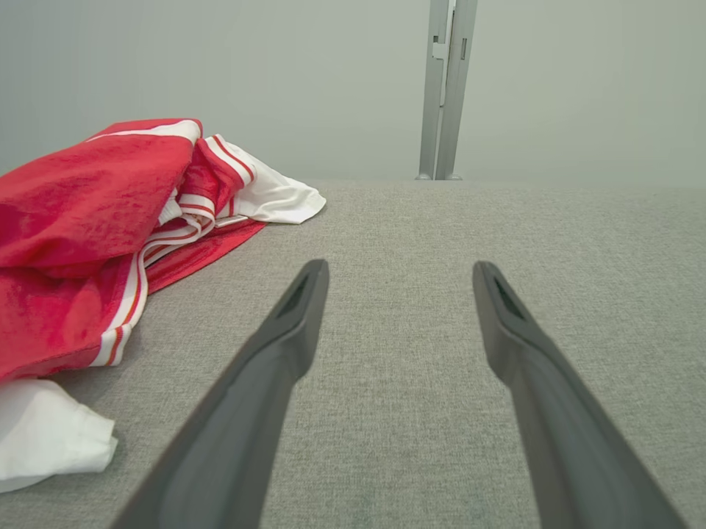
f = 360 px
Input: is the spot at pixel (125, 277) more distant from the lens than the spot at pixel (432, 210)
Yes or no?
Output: no
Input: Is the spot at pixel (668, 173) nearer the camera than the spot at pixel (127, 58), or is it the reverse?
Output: spot at pixel (127, 58)
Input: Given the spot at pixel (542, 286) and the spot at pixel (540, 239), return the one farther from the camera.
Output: spot at pixel (540, 239)
